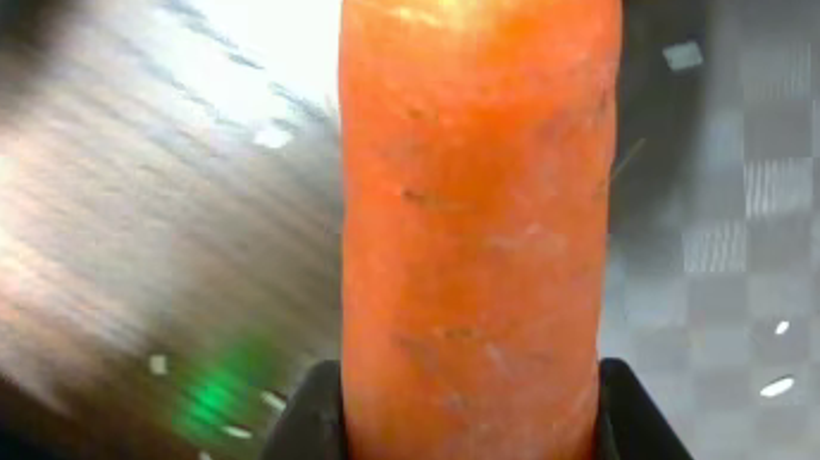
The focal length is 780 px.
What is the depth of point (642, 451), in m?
0.070
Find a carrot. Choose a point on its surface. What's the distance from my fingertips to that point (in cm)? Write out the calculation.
Where the fingertips would meet: pixel (475, 404), depth ≈ 9.5 cm
Carrot: pixel (480, 46), depth ≈ 6.5 cm
Forward = object depth − fingertip depth = 6.5 − 9.5 = -3.0 cm
Right of the fingertips ≈ 0.1 cm
Down from the fingertips ≈ -4.1 cm
Distance = √(forward² + right² + down²) = √((-3.0)² + 0.1² + (-4.1)²) = 5.1 cm
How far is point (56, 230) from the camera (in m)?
0.171
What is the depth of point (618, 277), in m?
0.163
